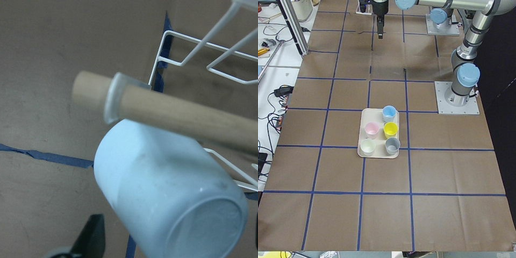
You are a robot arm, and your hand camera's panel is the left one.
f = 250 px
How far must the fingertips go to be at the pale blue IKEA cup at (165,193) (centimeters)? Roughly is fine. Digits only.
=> 5
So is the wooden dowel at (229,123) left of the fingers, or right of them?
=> right
